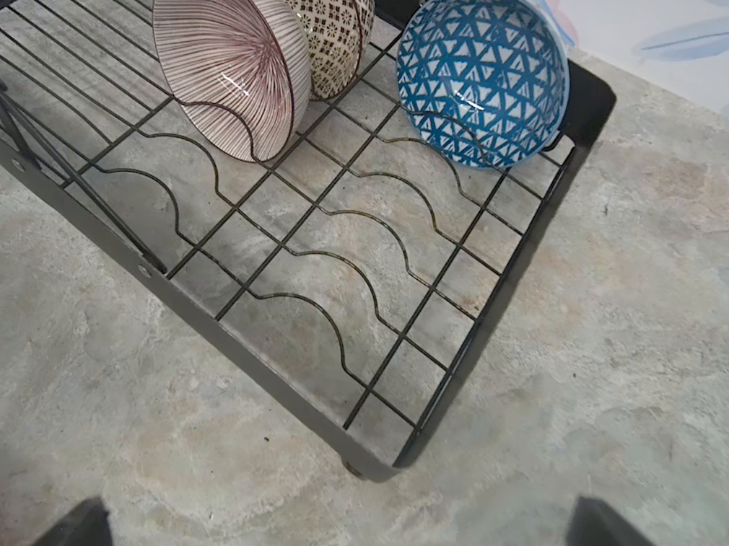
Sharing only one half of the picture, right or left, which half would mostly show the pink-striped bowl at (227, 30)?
left
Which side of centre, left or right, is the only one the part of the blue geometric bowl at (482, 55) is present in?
right
